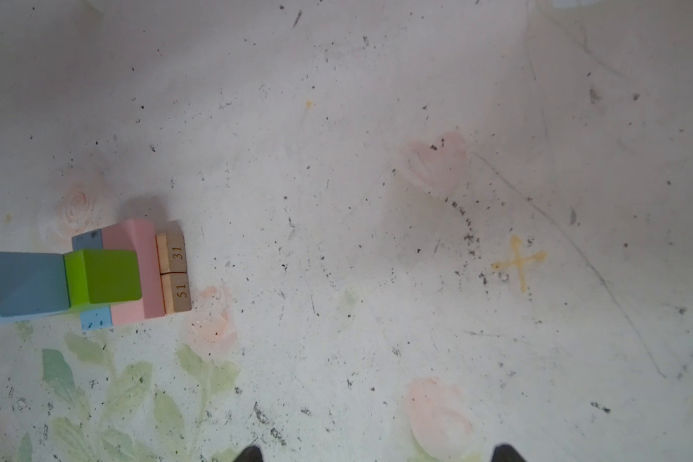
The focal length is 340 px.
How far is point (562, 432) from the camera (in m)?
0.17
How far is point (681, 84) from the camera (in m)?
0.15
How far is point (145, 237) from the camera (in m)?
0.22
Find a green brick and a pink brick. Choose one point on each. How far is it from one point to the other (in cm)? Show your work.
Green brick: pixel (101, 270), depth ≈ 19.1 cm
Pink brick: pixel (131, 234), depth ≈ 21.3 cm
Difference in the image plane ≈ 2.1 cm
Depth difference = 21.3 - 19.1 = 2.2 cm
Total distance = √(difference in the image plane² + depth difference²) = √(2.1² + 2.2²) = 3.0 cm
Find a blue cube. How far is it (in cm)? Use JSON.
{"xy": [20, 281], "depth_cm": 16.8}
